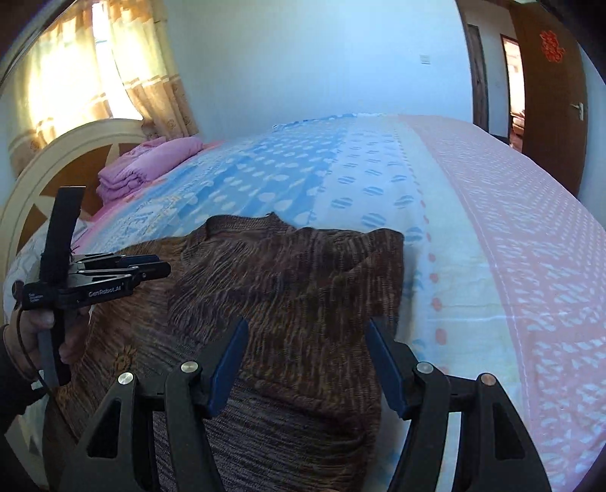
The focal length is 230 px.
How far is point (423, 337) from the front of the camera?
145 millimetres

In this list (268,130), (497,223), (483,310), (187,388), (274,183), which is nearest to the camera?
(187,388)

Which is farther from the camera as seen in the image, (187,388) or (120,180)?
(120,180)

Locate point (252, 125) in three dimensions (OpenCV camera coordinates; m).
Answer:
(-0.512, -1.309, 1.930)

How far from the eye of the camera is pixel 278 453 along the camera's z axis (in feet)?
0.34

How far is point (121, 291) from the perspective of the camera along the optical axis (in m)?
0.17

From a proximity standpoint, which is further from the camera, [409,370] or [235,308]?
[235,308]

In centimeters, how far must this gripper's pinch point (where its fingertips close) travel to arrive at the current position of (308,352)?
3.6

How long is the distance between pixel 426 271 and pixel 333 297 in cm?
9.0

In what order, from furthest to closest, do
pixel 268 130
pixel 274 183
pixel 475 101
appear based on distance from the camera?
pixel 475 101 > pixel 268 130 > pixel 274 183

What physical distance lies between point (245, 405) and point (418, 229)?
0.24 metres

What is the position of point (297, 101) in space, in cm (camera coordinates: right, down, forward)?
(-6.8, -140.6, 171.4)

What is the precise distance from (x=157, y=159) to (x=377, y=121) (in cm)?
103.3

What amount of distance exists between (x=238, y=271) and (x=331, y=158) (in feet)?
1.18

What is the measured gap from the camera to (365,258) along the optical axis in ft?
0.66

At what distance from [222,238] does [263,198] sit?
0.394 feet

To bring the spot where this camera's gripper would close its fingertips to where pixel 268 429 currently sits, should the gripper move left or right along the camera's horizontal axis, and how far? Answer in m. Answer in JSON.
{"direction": "left", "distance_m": 0.024}

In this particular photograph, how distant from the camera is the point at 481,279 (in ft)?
0.56

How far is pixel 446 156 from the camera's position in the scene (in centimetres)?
40.2

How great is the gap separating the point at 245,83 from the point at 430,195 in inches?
86.28

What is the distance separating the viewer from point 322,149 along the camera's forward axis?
549 mm

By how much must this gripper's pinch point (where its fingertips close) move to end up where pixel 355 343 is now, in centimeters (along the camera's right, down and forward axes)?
(3.3, 2.0, 2.0)

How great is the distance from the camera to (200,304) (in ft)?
0.68

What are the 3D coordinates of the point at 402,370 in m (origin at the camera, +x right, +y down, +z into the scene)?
(0.035, 0.040, 0.072)

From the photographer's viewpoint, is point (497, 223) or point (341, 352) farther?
point (497, 223)

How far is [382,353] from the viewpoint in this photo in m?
0.09

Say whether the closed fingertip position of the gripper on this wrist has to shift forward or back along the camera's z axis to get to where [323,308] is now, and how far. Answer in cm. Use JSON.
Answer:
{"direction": "forward", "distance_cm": 4.8}
